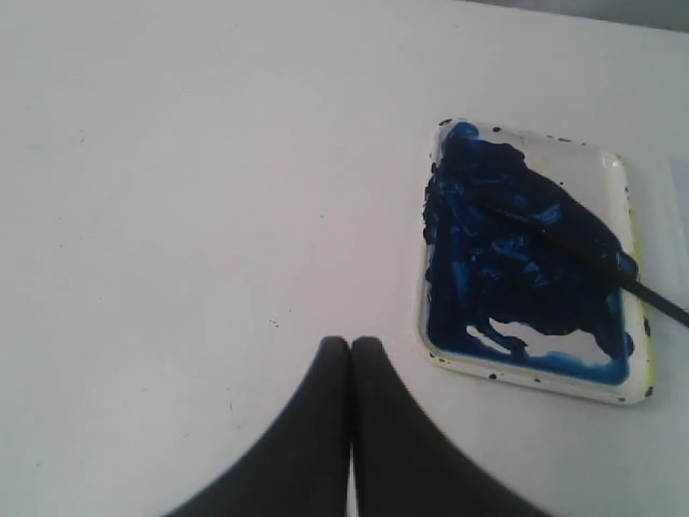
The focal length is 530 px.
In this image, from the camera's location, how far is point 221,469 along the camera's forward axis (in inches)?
14.25

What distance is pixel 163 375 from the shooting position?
39.1cm

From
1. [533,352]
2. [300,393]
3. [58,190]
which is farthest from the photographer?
[58,190]

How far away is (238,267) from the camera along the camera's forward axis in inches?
17.44

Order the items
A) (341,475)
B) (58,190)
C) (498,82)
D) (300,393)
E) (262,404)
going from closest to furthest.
(341,475)
(300,393)
(262,404)
(58,190)
(498,82)

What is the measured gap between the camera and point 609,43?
0.663 meters

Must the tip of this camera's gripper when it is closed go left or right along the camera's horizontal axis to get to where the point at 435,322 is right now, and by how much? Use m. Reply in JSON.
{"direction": "right", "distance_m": 0.073}

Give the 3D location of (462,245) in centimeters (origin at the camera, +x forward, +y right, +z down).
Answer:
(47.3, 10.5, 0.9)

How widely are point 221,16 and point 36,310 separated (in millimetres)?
383

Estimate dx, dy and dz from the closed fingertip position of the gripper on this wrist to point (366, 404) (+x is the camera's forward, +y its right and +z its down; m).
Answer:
(-0.032, 0.002, -0.004)

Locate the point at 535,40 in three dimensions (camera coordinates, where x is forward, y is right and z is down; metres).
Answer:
(0.651, 0.233, -0.236)

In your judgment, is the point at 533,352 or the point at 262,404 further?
the point at 533,352

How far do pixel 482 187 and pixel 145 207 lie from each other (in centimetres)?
31.1

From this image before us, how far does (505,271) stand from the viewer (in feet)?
1.517

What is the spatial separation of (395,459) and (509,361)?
14.85 inches

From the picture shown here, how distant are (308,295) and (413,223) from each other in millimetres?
121

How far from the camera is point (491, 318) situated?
439mm

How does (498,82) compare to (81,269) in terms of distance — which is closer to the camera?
(81,269)

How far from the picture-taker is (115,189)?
473 millimetres

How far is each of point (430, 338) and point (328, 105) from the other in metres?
0.268

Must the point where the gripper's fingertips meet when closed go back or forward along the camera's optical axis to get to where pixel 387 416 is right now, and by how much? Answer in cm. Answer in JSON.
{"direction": "back", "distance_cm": 3.6}

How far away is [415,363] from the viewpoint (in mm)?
414

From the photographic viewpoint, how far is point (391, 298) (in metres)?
0.441

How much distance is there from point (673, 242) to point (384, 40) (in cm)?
37.0

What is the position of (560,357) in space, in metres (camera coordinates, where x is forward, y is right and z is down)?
(0.427, 0.173, 0.098)

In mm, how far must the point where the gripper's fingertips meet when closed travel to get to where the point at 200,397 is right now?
298

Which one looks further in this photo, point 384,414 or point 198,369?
point 198,369
